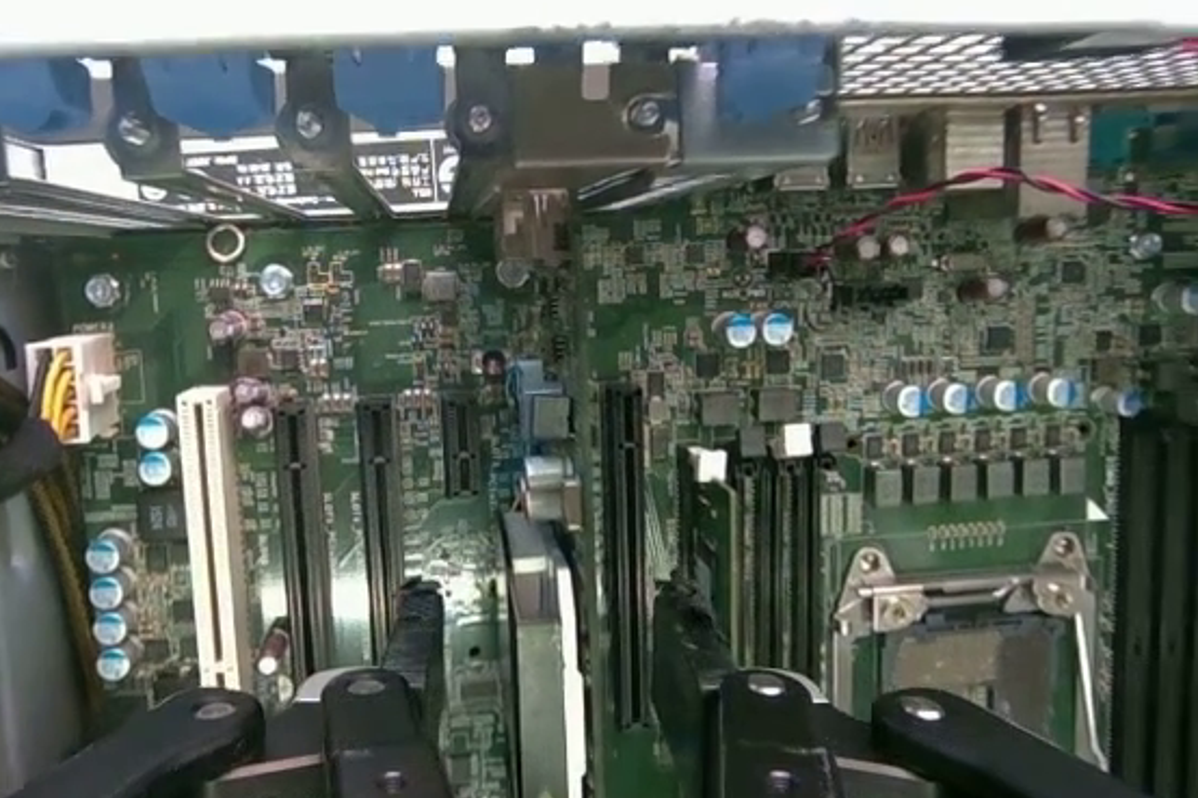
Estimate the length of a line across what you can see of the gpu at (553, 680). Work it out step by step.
Physical span ≈ 1.2 cm
Edge pixels: (516, 683), (583, 678)
Span in the image = √((583 - 516)² + (683 - 678)²) = 67 px
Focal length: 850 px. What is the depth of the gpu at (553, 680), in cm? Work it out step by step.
Distance from the camera = focal length · physical span / span in the image = 850 · 1.2 / 67 = 15.2 cm
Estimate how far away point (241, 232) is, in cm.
20.7
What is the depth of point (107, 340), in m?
0.201
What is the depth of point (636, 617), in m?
0.219
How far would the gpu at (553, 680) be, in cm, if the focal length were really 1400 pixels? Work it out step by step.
Distance from the camera = focal length · physical span / span in the image = 1400 · 1.2 / 67 = 25.1 cm
